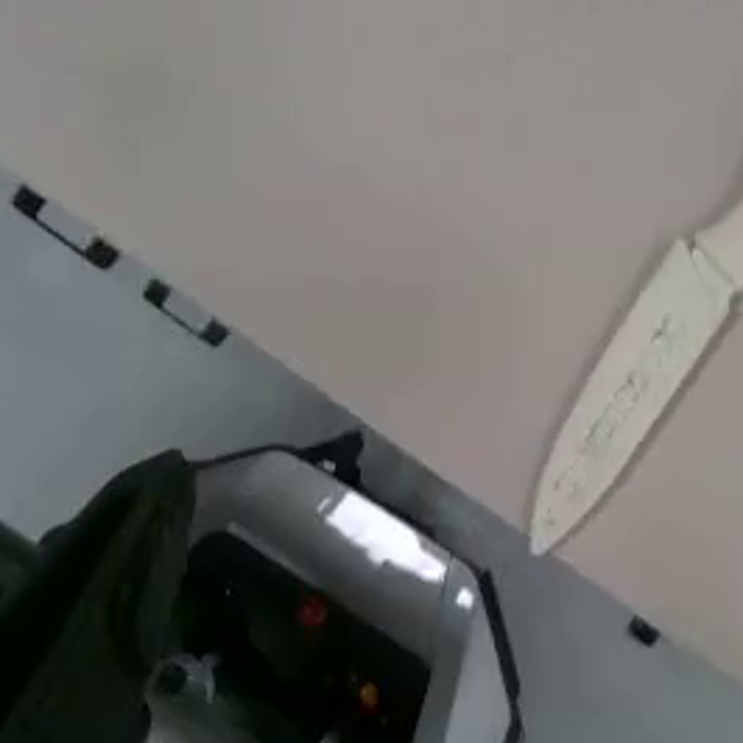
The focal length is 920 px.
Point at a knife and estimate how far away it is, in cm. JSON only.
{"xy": [696, 283], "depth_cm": 28.0}
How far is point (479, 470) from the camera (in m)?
0.292
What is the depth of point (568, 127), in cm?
29.0
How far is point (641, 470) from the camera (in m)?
0.282
